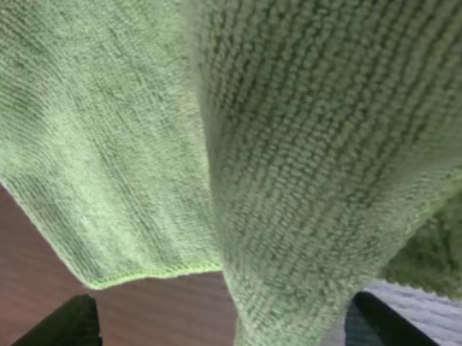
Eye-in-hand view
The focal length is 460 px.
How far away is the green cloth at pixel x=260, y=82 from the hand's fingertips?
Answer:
~0.052 metres
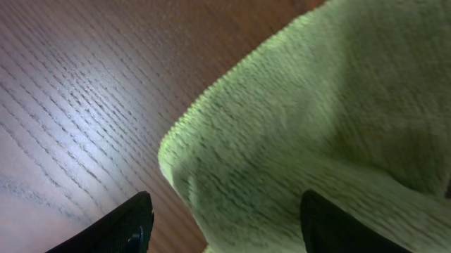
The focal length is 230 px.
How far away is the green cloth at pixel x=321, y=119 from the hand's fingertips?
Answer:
~0.077 metres
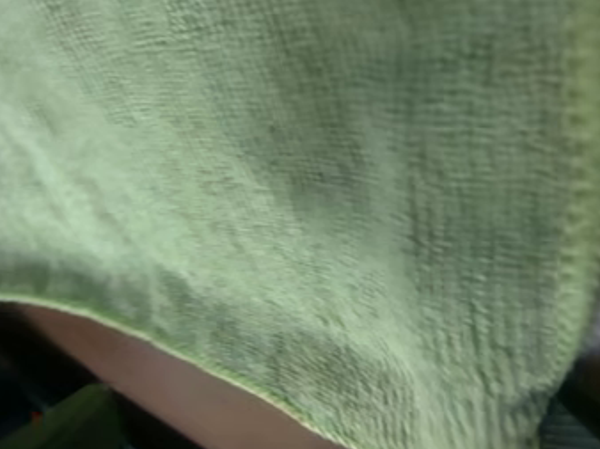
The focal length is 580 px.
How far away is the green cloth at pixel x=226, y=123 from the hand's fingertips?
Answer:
~0.052 metres
